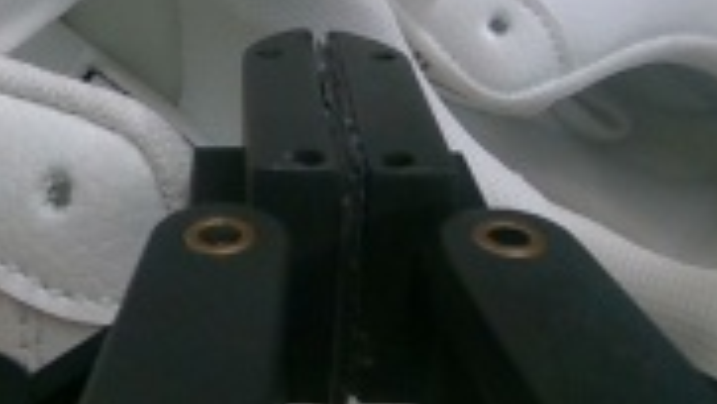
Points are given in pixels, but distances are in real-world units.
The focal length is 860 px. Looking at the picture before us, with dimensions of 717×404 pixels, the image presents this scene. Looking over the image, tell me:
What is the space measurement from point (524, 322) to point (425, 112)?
3.6 centimetres

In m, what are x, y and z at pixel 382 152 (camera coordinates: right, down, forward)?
(0.002, -0.005, 0.090)

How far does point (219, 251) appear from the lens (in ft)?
0.245

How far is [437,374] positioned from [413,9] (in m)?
0.105

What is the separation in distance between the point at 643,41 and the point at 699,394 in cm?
13.3

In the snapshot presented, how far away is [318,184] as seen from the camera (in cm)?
8.5

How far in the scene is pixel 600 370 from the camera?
0.213ft

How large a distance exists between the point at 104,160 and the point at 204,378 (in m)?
0.053

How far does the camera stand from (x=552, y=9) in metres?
0.174

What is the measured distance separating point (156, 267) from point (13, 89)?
1.98 inches

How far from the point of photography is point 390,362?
9.1 cm

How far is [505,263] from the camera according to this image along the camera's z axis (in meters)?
0.076

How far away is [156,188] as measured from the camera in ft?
0.353

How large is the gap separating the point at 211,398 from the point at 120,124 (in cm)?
5.8

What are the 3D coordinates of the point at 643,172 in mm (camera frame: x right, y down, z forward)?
(77, -9, 247)

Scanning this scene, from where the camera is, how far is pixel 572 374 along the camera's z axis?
0.211 feet

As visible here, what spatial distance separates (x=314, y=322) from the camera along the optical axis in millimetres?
88

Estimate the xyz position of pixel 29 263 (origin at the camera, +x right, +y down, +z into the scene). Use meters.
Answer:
(-0.042, 0.008, 0.106)
